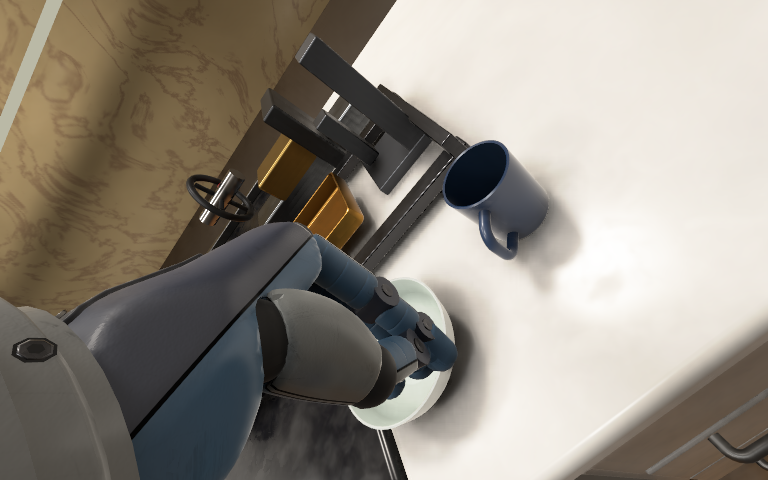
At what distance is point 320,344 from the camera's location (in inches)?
3.18

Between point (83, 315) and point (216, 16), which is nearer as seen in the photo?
point (83, 315)

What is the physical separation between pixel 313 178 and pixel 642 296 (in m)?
0.674

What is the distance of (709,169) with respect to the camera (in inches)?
10.99

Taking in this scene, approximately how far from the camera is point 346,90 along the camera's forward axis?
0.492 metres

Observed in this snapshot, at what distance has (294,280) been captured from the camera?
0.096 metres

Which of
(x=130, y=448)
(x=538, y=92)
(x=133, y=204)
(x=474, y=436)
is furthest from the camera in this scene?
(x=133, y=204)

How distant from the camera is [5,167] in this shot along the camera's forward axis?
1776mm

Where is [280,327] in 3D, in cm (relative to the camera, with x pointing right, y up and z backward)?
(-2.3, -1.9, -7.8)

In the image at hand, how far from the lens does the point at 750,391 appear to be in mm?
431

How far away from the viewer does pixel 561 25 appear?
1.531 feet

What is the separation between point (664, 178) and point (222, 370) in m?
0.363

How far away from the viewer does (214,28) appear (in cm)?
172.6

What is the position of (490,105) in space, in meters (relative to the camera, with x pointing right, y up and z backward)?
(0.151, 0.190, -0.507)

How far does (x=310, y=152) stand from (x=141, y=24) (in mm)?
1503

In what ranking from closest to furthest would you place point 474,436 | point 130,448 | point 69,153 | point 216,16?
point 130,448 < point 474,436 < point 216,16 < point 69,153

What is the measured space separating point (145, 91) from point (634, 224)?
84.96 inches

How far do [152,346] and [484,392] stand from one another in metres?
0.337

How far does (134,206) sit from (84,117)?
0.510m

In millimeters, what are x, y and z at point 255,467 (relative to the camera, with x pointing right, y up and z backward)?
(-210, -372, -586)

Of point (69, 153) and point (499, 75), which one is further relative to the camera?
point (69, 153)

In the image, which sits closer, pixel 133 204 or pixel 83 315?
pixel 83 315

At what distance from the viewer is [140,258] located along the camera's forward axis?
224.8 centimetres
